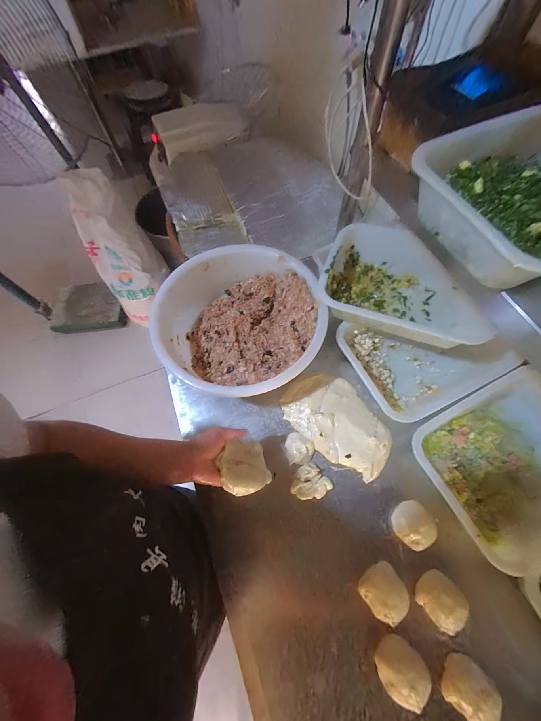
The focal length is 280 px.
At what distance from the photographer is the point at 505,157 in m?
0.41

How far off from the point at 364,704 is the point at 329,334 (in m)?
0.68

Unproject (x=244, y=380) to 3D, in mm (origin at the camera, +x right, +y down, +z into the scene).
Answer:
(-53, 41, 552)

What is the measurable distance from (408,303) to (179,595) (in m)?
0.66

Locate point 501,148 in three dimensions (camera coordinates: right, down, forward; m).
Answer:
(0.342, -0.314, 0.407)

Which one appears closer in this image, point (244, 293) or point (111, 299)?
point (244, 293)

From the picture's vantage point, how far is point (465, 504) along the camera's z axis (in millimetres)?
484

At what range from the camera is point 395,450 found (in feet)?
2.00

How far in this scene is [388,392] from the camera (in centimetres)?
62.4

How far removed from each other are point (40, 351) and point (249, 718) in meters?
2.29

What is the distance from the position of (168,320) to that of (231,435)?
0.36m

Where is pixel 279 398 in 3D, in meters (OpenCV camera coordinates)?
(0.021, 0.089, 0.644)

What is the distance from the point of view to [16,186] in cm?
142.9

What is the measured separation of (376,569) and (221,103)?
1.45m

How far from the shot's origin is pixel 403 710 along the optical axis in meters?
0.42

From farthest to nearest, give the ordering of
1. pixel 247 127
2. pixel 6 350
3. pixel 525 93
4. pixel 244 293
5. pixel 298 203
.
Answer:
pixel 6 350 → pixel 247 127 → pixel 298 203 → pixel 244 293 → pixel 525 93

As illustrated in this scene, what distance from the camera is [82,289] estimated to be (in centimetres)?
200.7

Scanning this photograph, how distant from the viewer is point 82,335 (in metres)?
1.93

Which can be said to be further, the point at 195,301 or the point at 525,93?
the point at 195,301

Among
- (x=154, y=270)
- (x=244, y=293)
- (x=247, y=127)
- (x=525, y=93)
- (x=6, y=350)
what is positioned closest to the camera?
(x=525, y=93)

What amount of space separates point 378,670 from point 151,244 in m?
1.60

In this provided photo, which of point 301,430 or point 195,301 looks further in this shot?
point 195,301

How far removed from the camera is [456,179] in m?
0.41
